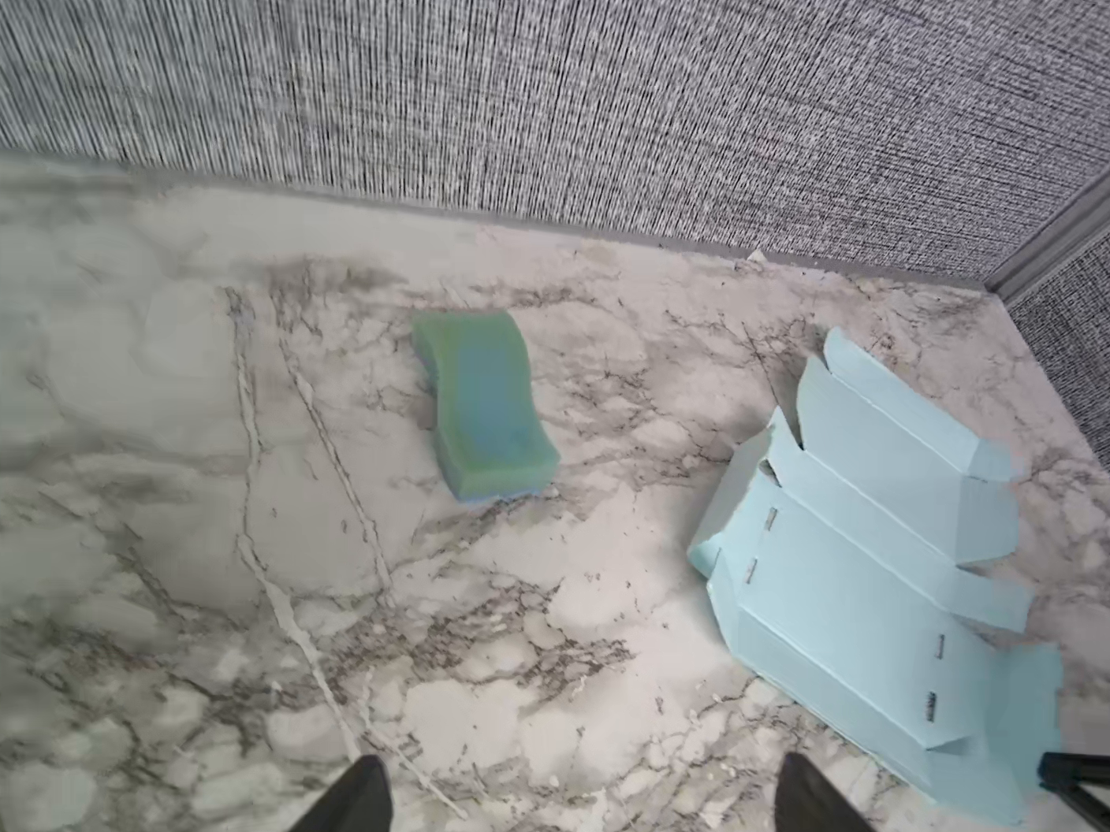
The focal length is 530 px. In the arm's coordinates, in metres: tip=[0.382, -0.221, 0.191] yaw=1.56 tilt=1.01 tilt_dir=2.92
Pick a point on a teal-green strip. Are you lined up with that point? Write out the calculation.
Teal-green strip: pixel (491, 408)
Spot straight below the gripper: (451, 797)
Gap right in the picture ≈ 0.000 m
Gap up in the picture ≈ 0.184 m
Picture right, in the arm's axes = (cos(yaw), sin(yaw)) = (cos(1.56), sin(1.56)) = (0.011, 1.000)
Picture up, in the arm's axes = (-sin(yaw), cos(yaw)) = (-1.000, 0.011)
Move = gap right * picture right + gap up * picture up = 0.000 * (0.011, 1.000) + 0.184 * (-1.000, 0.011) = (-0.184, 0.002) m
New position = tip + move = (0.382, -0.221) + (-0.184, 0.002) = (0.198, -0.219) m
Length of the move = sqrt((-0.184)^2 + 0.002^2) = 0.184 m
Lined up (within 0.02 m)? 0.184 >= 0.02, so no
